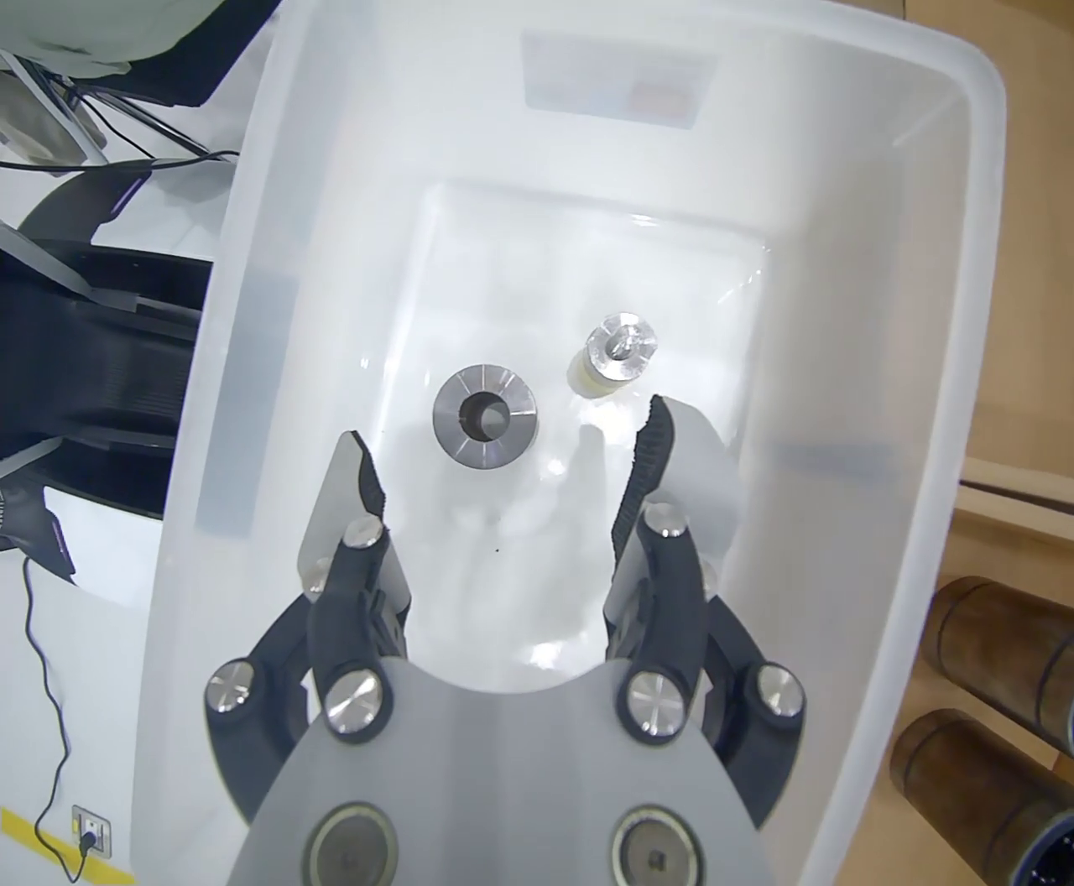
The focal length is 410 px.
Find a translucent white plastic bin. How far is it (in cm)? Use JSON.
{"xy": [456, 183], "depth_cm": 19.5}
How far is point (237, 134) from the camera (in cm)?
82.7
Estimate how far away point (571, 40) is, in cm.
11.2
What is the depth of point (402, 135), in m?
0.17
